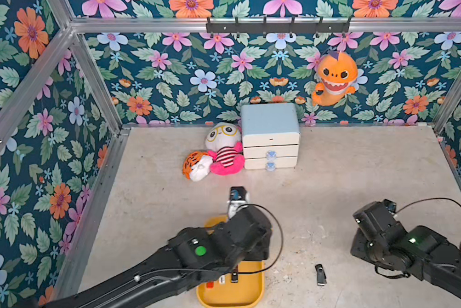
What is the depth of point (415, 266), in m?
0.57
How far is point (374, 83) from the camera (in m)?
1.14
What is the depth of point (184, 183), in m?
1.06
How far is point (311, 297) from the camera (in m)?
0.85
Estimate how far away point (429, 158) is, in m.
1.14
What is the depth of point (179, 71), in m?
1.09
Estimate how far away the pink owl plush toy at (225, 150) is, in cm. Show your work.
Edge pixels: (225, 122), (225, 177)
True size ≈ 18.5 cm
Size in pixels = 177 - 122 = 55 px
Focal length ≈ 340 px
Distance from the camera = focal length · true size / size in pixels = 340 · 18.5 / 55 = 114.4 cm
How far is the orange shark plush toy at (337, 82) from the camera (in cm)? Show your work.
Edge pixels: (319, 78), (355, 85)
True size ≈ 10.9 cm
Size in pixels = √((355 - 319)² + (85 - 78)²) = 37 px
Distance from the camera = focal length · true size / size in pixels = 340 · 10.9 / 37 = 100.2 cm
